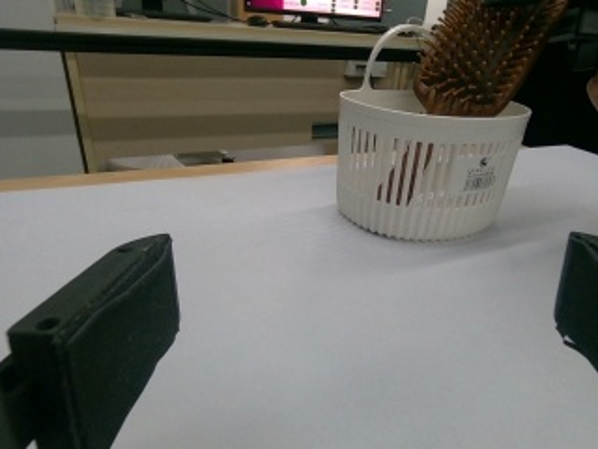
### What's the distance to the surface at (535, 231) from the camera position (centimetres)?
34.9 cm

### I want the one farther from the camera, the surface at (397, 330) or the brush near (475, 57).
The brush near (475, 57)

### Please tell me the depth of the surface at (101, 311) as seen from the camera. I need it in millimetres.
64 mm

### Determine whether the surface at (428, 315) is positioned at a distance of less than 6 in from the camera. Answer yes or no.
No

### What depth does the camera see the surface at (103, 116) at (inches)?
51.3 in

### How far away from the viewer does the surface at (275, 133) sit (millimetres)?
1556 mm

